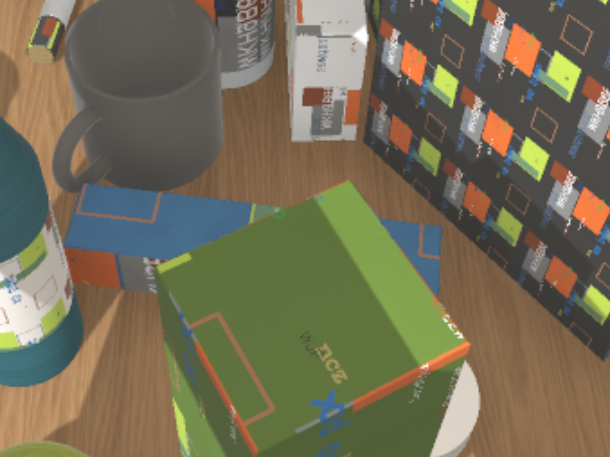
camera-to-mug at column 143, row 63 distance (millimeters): 618
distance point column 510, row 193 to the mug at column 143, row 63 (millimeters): 235
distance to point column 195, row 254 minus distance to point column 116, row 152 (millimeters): -247
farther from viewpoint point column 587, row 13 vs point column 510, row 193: point column 510, row 193
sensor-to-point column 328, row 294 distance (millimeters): 312
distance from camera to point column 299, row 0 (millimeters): 554
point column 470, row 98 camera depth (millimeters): 508
